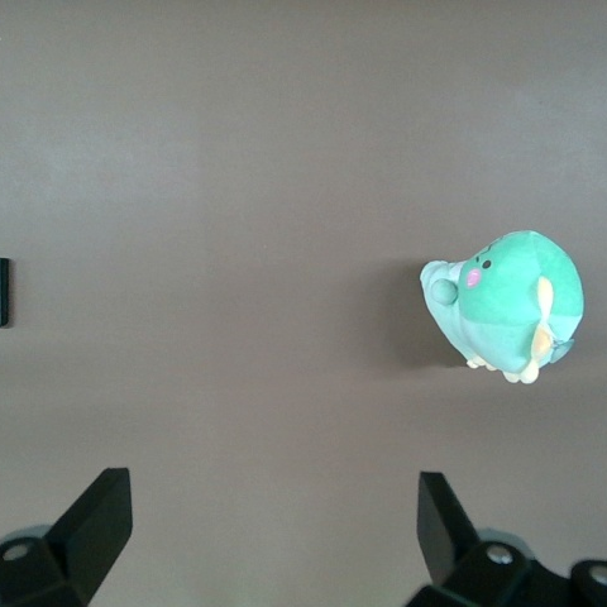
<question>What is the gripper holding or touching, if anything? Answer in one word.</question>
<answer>Nothing</answer>
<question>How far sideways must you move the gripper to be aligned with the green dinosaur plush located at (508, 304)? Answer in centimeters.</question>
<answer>Seen from the wrist camera, the green dinosaur plush located at (508, 304) is offset from the fingertips by 17.7 centimetres right.</answer>
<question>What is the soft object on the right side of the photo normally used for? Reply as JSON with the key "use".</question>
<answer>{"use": "playing with or cuddling"}</answer>
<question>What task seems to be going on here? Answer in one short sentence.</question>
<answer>The open gripper may be about to pick up the plush toy, but it isn't certain.</answer>
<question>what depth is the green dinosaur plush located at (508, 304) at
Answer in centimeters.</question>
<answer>The depth of the green dinosaur plush located at (508, 304) is 40.4 centimetres.</answer>
